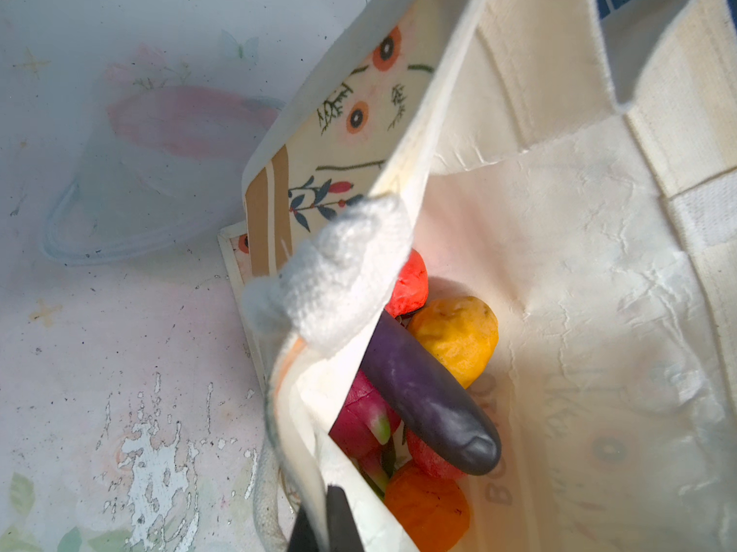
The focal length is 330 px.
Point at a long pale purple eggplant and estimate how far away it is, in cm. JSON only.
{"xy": [417, 386], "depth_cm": 20.7}
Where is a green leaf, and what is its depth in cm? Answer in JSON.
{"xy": [20, 489], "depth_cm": 26.1}
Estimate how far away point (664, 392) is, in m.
0.205
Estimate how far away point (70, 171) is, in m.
0.299
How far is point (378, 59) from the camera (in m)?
0.100
